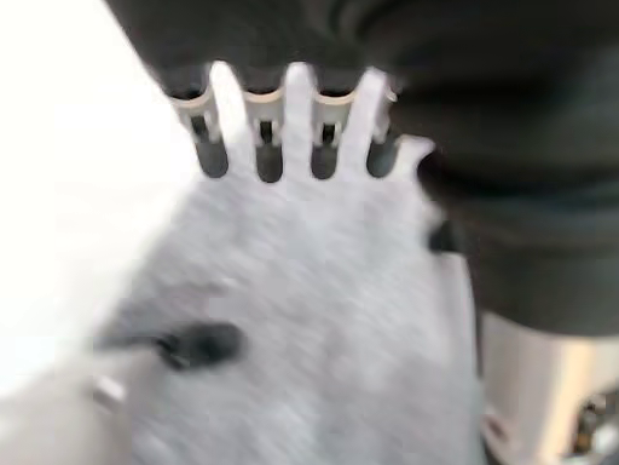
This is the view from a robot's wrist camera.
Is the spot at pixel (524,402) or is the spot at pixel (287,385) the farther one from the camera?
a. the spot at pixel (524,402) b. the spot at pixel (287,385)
b
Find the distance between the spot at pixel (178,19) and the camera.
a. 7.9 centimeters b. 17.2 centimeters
a
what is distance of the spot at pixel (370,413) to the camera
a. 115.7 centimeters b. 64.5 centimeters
b
